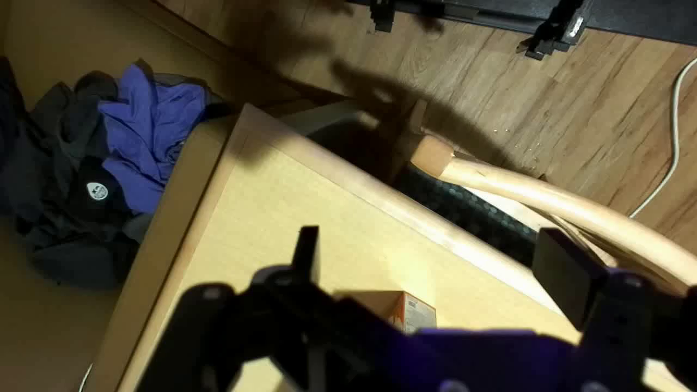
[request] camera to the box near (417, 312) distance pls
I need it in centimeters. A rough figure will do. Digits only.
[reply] 50
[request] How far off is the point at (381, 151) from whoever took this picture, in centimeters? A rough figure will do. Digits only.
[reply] 116
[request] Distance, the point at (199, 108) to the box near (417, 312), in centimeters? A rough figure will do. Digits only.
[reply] 55
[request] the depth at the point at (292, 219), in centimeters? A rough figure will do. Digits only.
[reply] 52
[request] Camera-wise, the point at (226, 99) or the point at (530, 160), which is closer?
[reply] point at (226, 99)
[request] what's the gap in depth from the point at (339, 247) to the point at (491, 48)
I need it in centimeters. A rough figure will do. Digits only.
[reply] 54
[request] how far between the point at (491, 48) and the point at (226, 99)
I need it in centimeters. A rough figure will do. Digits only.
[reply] 70
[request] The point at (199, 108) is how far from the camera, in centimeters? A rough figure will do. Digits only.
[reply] 75
